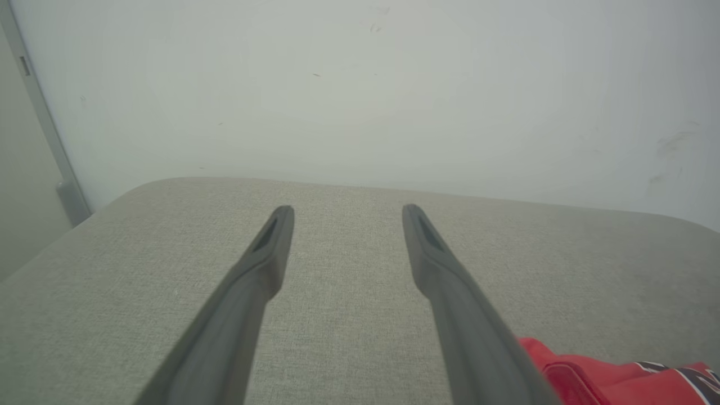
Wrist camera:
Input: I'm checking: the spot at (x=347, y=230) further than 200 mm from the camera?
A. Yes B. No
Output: A.
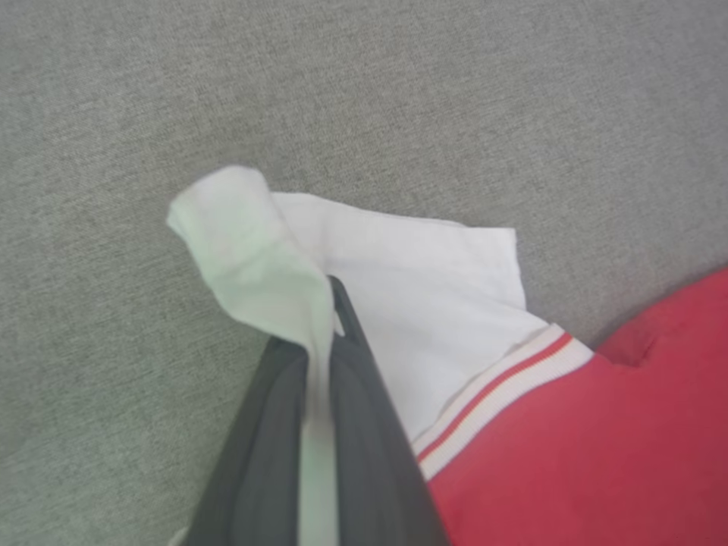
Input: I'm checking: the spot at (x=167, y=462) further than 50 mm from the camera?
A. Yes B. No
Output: A.
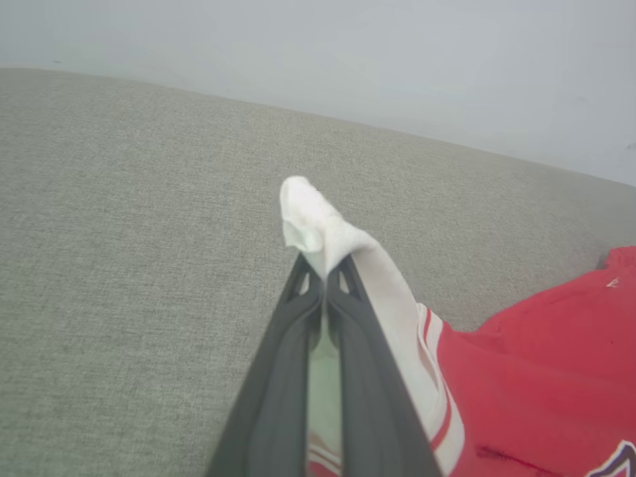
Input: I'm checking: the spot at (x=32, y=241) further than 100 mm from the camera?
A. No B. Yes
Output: B.
